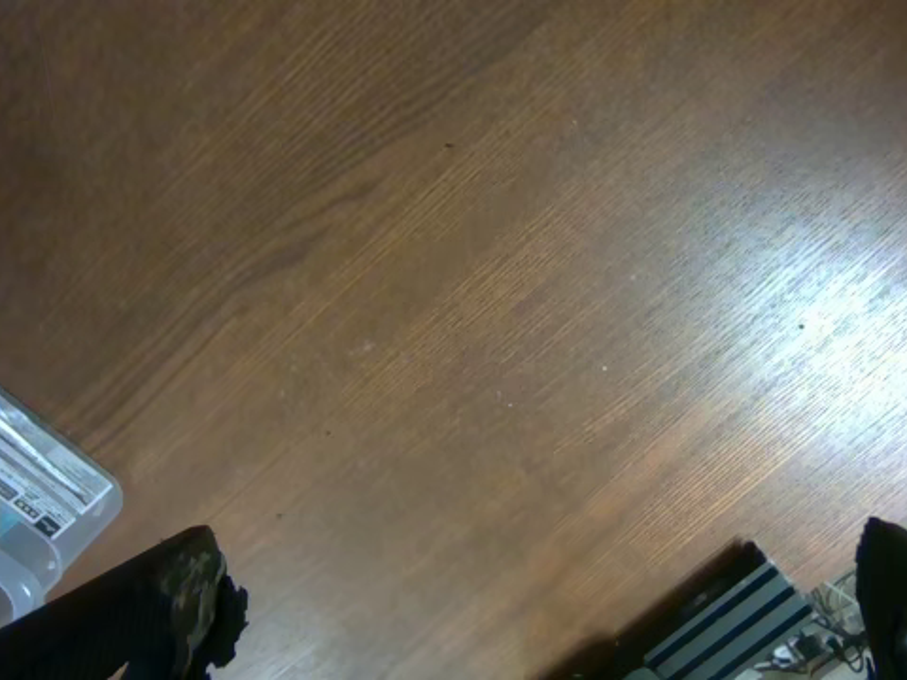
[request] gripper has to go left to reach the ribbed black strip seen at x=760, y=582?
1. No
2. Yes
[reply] 1
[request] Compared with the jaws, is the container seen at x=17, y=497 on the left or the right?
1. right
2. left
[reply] 2
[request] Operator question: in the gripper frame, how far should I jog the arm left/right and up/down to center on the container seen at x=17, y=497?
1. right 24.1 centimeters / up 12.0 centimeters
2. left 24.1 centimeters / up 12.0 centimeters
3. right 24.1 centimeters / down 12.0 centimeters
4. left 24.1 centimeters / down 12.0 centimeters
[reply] 4
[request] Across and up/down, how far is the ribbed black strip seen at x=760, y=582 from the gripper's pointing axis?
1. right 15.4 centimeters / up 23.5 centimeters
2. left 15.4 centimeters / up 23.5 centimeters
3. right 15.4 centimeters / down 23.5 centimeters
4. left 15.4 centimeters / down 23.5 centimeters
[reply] 3
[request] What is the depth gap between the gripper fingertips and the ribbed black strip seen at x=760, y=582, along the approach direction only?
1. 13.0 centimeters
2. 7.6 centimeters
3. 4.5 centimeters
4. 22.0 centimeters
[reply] 4
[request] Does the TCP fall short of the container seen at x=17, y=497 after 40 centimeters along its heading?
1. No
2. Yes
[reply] 1
